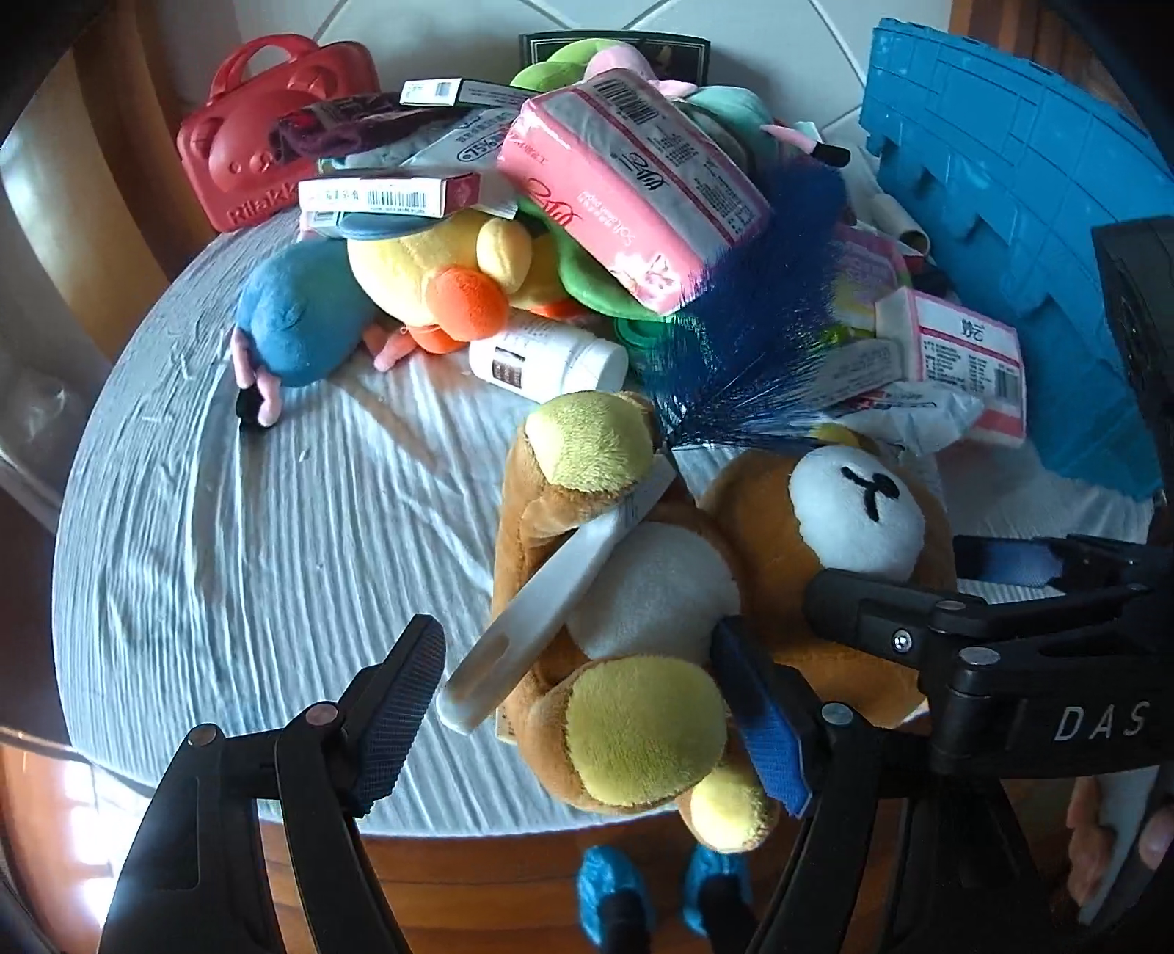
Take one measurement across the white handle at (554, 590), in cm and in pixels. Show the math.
Actual size ~ 1.3 cm
Endpoints: (533, 574), (574, 606)
Size in pixels = sqrt((574 - 533)**2 + (606 - 574)**2) = 52 px
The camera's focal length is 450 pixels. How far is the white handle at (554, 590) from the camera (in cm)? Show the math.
Distance from the camera = focal length * actual size / size in pixels = 450 * 1.3 / 52 = 11.2 cm
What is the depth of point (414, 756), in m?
0.167
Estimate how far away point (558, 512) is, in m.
0.108
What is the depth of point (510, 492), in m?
0.117
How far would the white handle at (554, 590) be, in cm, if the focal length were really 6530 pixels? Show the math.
Distance from the camera = focal length * actual size / size in pixels = 6530 * 1.3 / 52 = 163.2 cm
